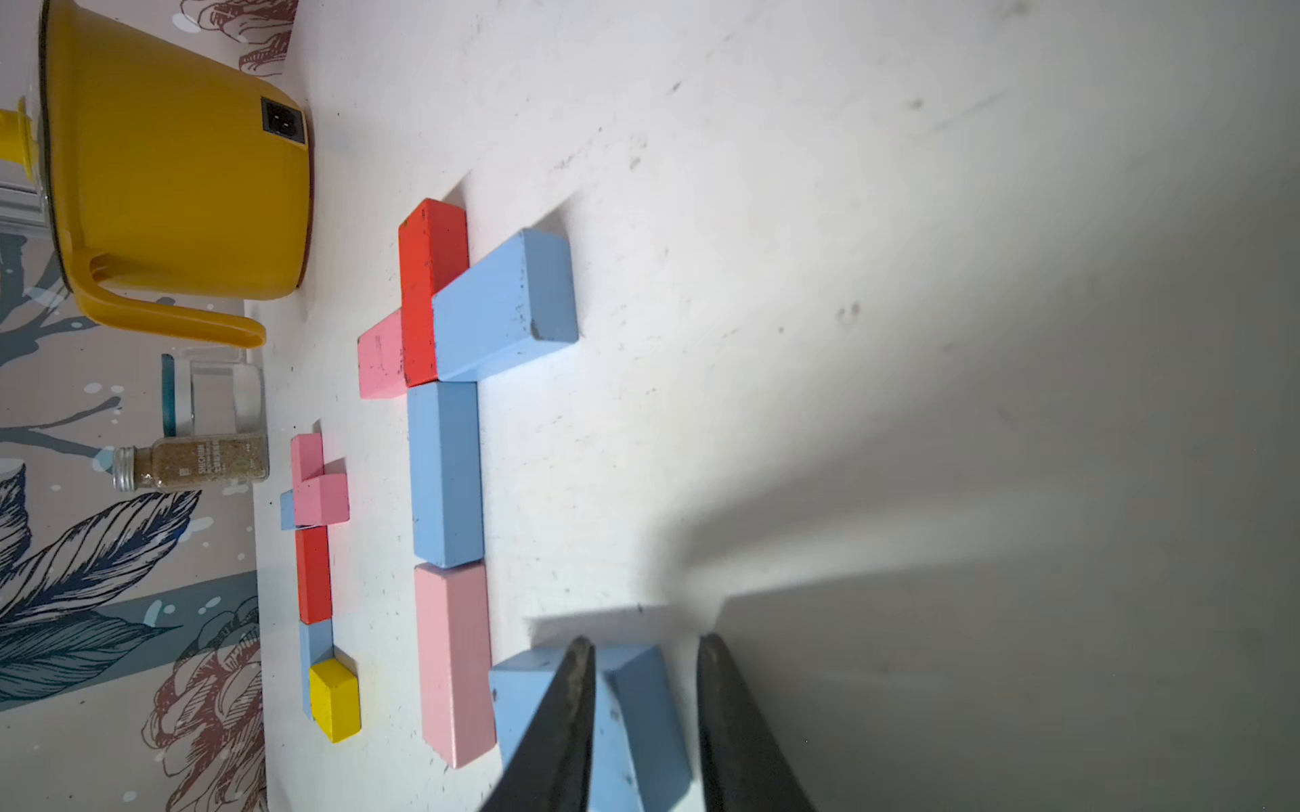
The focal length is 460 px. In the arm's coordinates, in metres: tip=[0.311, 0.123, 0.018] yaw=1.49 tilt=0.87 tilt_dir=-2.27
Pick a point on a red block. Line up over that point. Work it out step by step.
Red block: pixel (430, 235)
Spot straight below the gripper: (682, 641)
Offset right in the picture ~ -0.102 m
Offset up in the picture ~ 0.104 m
Picture right, in the arm's axes = (cos(yaw), sin(yaw)) = (cos(1.49), sin(1.49)) = (0.081, 0.997)
Picture up, in the arm's axes = (-sin(yaw), cos(yaw)) = (-0.997, 0.081)
Move = offset right * picture right + offset up * picture up = -0.102 * (0.081, 0.997) + 0.104 * (-0.997, 0.081) = (-0.112, -0.093) m
Goal = tip + move = (0.311, 0.123) + (-0.112, -0.093) = (0.199, 0.030) m
Distance to move = sqrt((-0.112)**2 + (-0.093)**2) = 0.146 m
Lined up before the move (within 0.02 m)? 0.146 >= 0.02, so no
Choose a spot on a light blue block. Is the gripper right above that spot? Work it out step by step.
Light blue block: pixel (440, 404)
Spot straight below the gripper: (682, 641)
Offset right in the picture ~ -0.095 m
Offset up in the picture ~ 0.048 m
Picture right, in the arm's axes = (cos(yaw), sin(yaw)) = (cos(1.49), sin(1.49)) = (0.081, 0.997)
Picture up, in the arm's axes = (-sin(yaw), cos(yaw)) = (-0.997, 0.081)
Move = offset right * picture right + offset up * picture up = -0.095 * (0.081, 0.997) + 0.048 * (-0.997, 0.081) = (-0.056, -0.091) m
Goal = tip + move = (0.311, 0.123) + (-0.056, -0.091) = (0.255, 0.032) m
Distance to move = sqrt((-0.056)**2 + (-0.091)**2) = 0.107 m
Lined up (within 0.02 m)? 0.107 >= 0.02, so no
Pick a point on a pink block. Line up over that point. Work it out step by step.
Pink block: pixel (458, 717)
Spot straight below the gripper: (682, 641)
Offset right in the picture ~ -0.086 m
Offset up in the picture ~ -0.050 m
Picture right, in the arm's axes = (cos(yaw), sin(yaw)) = (cos(1.49), sin(1.49)) = (0.081, 0.997)
Picture up, in the arm's axes = (-sin(yaw), cos(yaw)) = (-0.997, 0.081)
Move = offset right * picture right + offset up * picture up = -0.086 * (0.081, 0.997) + (-0.050) * (-0.997, 0.081) = (0.043, -0.090) m
Goal = tip + move = (0.311, 0.123) + (0.043, -0.090) = (0.354, 0.033) m
Distance to move = sqrt(0.043**2 + (-0.090)**2) = 0.100 m
Lined up before the move (within 0.02 m)? 0.100 >= 0.02, so no
